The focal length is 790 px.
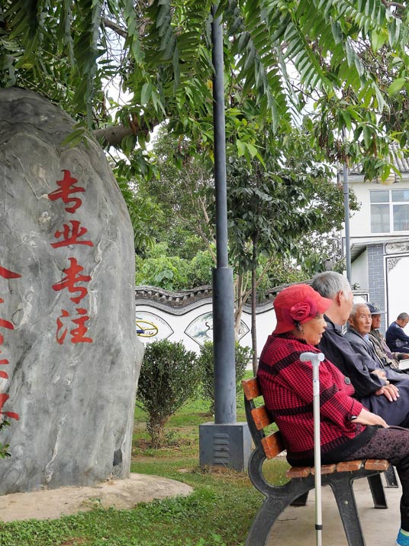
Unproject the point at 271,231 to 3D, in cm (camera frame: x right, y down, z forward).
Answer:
(107, -67, 1258)

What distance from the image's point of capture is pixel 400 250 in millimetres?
22360

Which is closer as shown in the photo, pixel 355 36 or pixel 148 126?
pixel 355 36

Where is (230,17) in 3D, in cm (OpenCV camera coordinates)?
(15, -141, 438)

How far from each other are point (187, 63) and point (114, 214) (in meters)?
2.22

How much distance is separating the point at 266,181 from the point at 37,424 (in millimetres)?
7954

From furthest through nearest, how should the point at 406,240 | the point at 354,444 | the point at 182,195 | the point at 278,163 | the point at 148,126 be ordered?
the point at 406,240 → the point at 182,195 → the point at 278,163 → the point at 148,126 → the point at 354,444

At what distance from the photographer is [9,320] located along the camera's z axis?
5.53 metres

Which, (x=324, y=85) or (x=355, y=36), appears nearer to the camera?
(x=324, y=85)

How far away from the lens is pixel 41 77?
6.84 m

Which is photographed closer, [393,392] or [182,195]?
[393,392]

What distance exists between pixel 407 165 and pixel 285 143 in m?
21.5

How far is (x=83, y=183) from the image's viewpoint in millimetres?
5918

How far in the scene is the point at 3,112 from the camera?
6.07 meters

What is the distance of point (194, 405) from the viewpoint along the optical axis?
1353 cm

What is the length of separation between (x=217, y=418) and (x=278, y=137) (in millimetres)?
4073

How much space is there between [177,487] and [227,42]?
4.13 metres

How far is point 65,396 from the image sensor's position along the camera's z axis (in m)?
5.58

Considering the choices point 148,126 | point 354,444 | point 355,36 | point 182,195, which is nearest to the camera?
point 354,444

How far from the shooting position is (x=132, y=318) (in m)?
6.12

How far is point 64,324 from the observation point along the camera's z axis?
564 cm

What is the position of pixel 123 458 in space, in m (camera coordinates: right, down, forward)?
(-0.60, 1.36, 5.82)

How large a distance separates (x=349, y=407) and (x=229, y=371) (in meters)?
2.67
